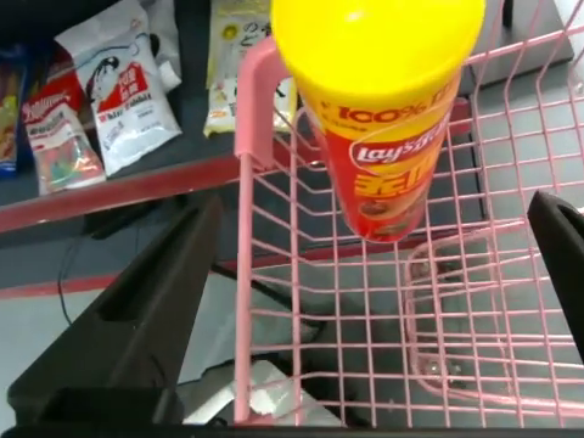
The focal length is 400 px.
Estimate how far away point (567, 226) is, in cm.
10.7
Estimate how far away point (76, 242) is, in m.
1.092
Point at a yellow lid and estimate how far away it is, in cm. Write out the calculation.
Location: (372, 49)
Edges: (280, 49), (471, 49)
Size in pixels = 471 - 280 = 191 px
Actual size: about 6.1 cm
Distance from the camera = focal length * actual size / size in pixels = 400 * 6.1 / 191 = 12.8 cm
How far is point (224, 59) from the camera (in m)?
0.513
